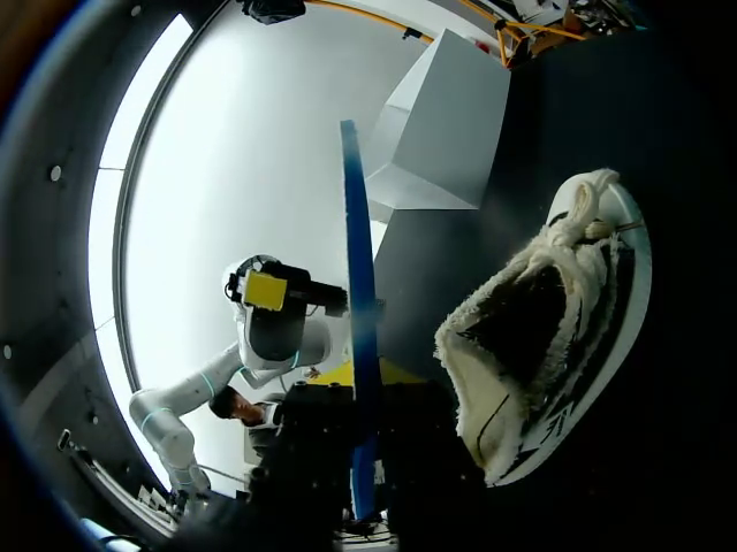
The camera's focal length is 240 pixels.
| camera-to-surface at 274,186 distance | 136 cm |
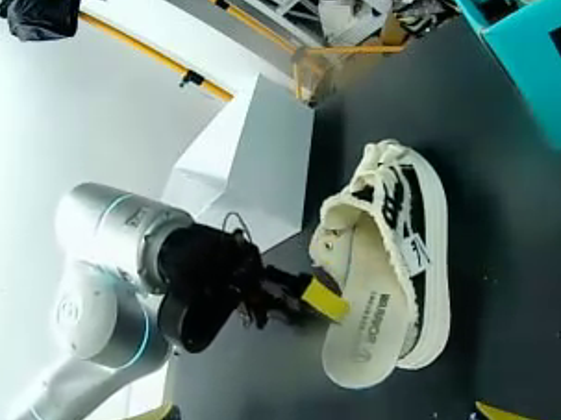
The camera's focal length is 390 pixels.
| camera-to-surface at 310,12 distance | 267 cm |
